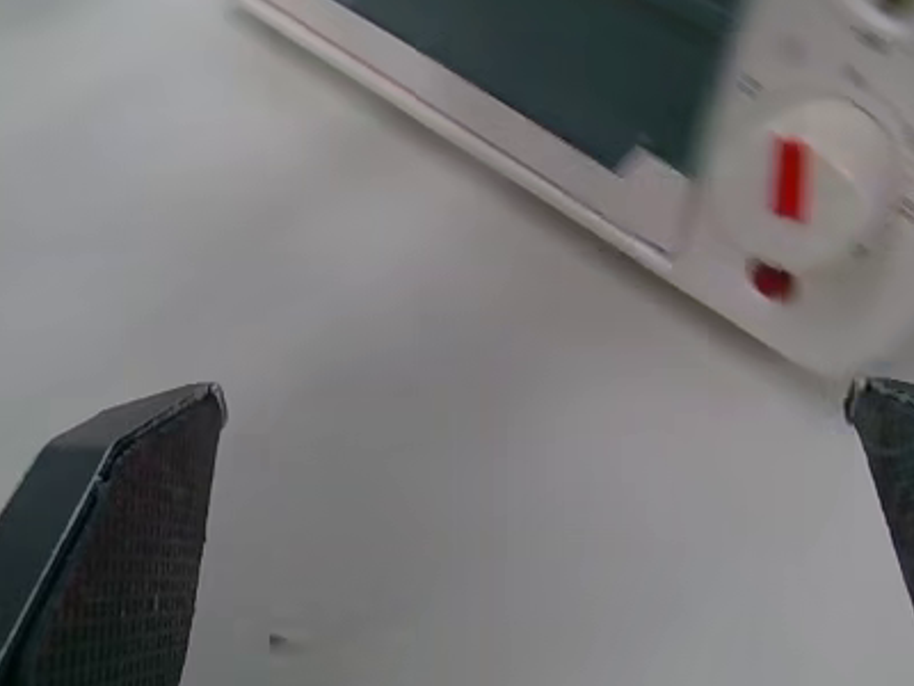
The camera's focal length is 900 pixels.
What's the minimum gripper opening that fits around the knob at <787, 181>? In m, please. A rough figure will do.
Around 0.04 meters across.
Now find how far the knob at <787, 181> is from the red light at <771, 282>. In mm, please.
About 38 millimeters, straight-line.
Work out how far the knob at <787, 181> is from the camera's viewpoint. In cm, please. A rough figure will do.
Roughly 20 centimeters from the viewpoint.
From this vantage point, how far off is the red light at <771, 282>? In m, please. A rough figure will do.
Estimated at 0.23 meters.
